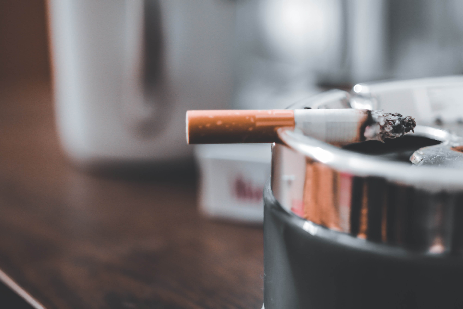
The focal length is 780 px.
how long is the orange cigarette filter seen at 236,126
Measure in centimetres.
around 2.2 centimetres
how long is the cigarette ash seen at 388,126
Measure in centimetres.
around 1.1 centimetres
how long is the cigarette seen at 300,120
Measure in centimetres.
around 4.8 centimetres
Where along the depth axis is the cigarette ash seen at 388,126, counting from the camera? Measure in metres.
The depth is 0.175 metres.
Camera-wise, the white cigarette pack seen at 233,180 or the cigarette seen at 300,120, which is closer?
Should be the cigarette.
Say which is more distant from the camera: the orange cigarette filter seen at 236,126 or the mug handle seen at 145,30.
The more distant is the mug handle.
